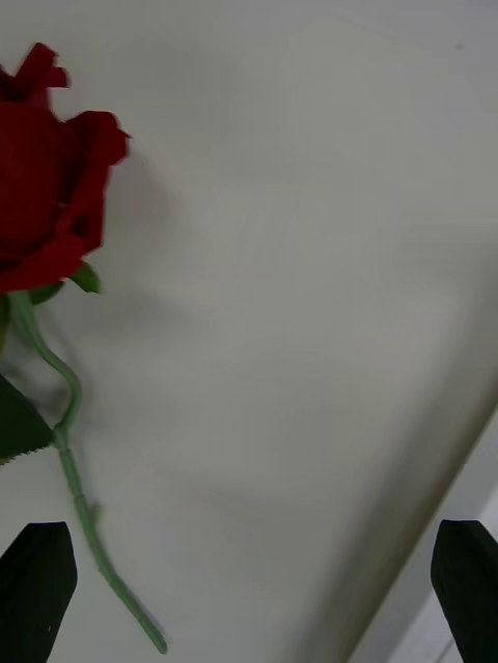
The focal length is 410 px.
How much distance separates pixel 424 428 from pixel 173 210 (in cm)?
16.7

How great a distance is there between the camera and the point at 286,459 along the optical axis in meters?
0.212

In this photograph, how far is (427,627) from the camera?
0.213m

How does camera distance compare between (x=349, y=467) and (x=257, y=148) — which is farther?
(x=349, y=467)

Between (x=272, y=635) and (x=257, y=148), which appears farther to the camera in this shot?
(x=272, y=635)

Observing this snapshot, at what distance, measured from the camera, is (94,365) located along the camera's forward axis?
18.5cm

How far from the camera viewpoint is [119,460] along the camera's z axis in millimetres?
203

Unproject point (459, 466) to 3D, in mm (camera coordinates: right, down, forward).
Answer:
(120, 75, 225)

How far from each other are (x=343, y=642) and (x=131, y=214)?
0.967 ft

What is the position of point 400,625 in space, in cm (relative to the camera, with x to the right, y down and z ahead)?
(8.5, 15.9, 21.9)

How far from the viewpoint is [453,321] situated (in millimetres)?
195

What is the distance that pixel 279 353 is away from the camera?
192mm

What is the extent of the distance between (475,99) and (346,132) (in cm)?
5.4

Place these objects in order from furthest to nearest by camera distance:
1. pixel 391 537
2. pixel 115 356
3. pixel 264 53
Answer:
pixel 391 537 > pixel 115 356 > pixel 264 53

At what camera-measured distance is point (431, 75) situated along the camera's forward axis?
15.7 centimetres

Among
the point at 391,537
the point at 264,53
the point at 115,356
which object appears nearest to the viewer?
the point at 264,53

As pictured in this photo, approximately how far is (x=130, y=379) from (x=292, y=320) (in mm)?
79

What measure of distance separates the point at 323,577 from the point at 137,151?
252 mm

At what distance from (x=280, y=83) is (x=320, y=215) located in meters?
0.052

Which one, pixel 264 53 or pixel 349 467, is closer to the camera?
pixel 264 53

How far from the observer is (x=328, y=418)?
206mm

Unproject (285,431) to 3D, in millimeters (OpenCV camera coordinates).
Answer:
(21, 50, 206)

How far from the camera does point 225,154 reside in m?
0.160
